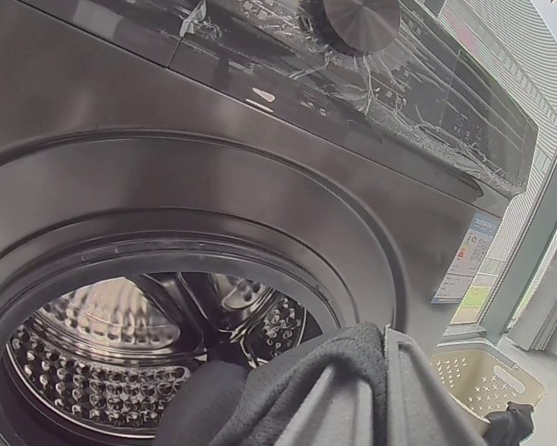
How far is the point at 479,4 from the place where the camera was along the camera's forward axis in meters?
0.886

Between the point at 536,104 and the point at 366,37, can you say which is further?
the point at 536,104

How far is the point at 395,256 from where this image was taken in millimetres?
292

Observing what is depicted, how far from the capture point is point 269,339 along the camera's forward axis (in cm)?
63.6

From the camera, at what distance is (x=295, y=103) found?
0.196 m

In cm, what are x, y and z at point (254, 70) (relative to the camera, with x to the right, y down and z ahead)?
(-1.6, -8.3, 17.9)

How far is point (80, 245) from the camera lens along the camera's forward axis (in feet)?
0.657

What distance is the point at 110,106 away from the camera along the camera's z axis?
0.168m

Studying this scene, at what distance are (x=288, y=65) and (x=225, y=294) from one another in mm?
510

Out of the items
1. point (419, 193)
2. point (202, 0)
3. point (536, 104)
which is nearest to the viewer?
point (202, 0)

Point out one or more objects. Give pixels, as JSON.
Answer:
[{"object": "cloth", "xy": [215, 440]}, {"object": "drum", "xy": [121, 361]}]

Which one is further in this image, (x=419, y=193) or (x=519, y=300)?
(x=519, y=300)

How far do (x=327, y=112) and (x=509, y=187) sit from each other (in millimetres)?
242

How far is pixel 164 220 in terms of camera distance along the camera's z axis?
214mm

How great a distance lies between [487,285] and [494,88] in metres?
1.852

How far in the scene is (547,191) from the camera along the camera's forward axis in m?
1.518

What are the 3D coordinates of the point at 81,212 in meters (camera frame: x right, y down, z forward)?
(-0.114, -0.003, 0.193)

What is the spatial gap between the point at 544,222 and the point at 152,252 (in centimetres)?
202.2
